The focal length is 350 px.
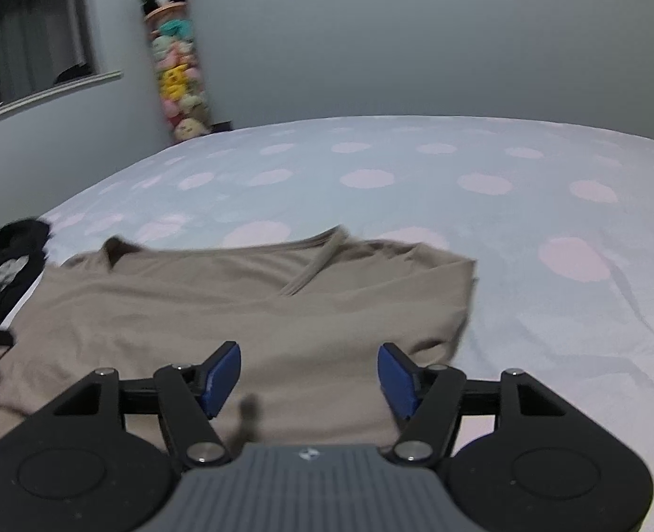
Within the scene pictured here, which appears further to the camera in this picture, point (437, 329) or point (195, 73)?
point (195, 73)

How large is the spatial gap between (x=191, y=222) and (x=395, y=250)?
257mm

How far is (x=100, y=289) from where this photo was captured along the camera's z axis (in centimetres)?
27.7

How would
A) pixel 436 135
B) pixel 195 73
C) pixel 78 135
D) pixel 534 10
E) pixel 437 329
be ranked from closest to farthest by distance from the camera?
pixel 437 329 < pixel 436 135 < pixel 534 10 < pixel 78 135 < pixel 195 73

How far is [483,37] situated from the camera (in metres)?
1.175

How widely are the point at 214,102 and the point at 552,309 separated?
79.15 inches

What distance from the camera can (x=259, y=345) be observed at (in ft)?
0.643

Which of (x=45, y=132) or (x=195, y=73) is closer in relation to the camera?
(x=45, y=132)

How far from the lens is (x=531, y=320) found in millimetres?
197

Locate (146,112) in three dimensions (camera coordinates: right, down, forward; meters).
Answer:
(-0.995, -0.853, 1.627)

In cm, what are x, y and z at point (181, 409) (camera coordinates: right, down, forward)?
(-3.1, 3.1, 6.7)

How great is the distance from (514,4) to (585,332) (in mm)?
1592

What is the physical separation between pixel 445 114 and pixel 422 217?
1330 millimetres

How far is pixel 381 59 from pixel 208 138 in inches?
36.08

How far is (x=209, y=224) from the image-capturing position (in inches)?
15.38

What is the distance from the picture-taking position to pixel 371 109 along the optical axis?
4.988ft

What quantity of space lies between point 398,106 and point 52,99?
1621mm

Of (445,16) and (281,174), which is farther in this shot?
(445,16)

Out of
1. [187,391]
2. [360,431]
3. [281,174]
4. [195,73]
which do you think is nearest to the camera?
[187,391]

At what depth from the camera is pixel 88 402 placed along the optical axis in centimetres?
6.8

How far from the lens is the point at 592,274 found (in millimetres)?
219

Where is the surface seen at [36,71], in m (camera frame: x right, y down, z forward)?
(-1.759, -1.188, 1.316)

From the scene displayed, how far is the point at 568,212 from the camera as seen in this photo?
30.6 centimetres
